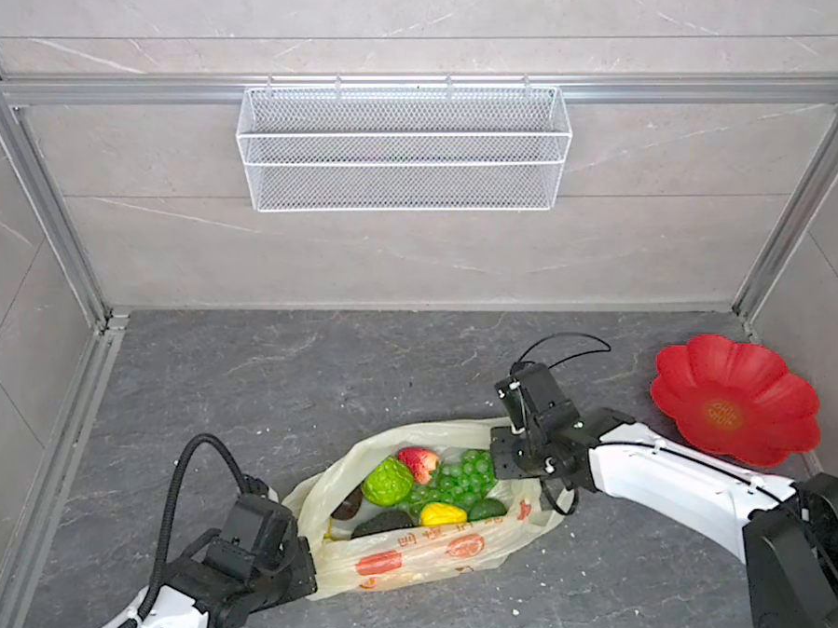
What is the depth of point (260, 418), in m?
1.09
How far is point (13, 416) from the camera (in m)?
1.02
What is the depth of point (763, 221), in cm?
112.5
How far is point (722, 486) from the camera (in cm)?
54.4
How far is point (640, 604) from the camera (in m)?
0.89
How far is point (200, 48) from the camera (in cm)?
90.9
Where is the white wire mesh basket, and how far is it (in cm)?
(304, 157), 90.2 cm
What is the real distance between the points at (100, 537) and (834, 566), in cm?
87.8
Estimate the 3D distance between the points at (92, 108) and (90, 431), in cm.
48.5
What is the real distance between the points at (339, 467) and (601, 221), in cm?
60.4
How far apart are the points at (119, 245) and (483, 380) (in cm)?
66.1
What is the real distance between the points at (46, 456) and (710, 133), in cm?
115.0
